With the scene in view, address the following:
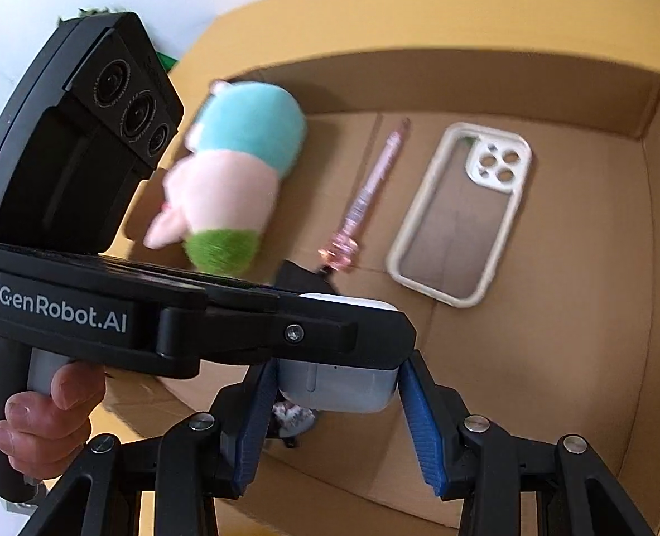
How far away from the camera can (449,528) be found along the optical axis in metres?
0.176

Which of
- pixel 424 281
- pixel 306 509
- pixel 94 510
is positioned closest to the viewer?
pixel 94 510

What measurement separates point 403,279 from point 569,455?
0.646 feet

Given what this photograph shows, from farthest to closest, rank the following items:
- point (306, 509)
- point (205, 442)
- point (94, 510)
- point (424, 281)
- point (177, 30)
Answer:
point (177, 30) → point (424, 281) → point (306, 509) → point (205, 442) → point (94, 510)

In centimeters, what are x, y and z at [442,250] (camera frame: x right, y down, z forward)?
(8.6, -1.3, 25.4)

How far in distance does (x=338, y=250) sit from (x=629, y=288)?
23.4 cm

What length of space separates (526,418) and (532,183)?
177 millimetres

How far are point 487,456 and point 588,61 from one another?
0.247 m

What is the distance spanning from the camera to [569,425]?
170 mm

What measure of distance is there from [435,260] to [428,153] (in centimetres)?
10.3

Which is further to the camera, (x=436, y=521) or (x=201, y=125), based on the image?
(x=201, y=125)

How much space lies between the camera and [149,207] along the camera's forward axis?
0.313 meters

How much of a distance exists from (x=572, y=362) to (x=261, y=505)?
22.1 cm

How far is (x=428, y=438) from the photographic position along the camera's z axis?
0.085 metres

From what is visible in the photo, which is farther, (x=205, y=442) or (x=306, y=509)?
(x=306, y=509)

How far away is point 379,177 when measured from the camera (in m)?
0.294

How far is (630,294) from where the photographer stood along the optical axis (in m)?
0.175

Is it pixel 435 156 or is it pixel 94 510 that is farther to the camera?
pixel 435 156

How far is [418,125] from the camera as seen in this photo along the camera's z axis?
30.1 cm

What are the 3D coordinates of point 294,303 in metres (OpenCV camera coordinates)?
(-0.010, 0.010, 0.099)

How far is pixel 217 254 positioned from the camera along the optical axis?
275 mm

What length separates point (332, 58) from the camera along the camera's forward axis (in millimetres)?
257

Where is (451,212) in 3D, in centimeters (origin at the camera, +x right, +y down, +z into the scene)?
(9.7, -4.4, 26.1)
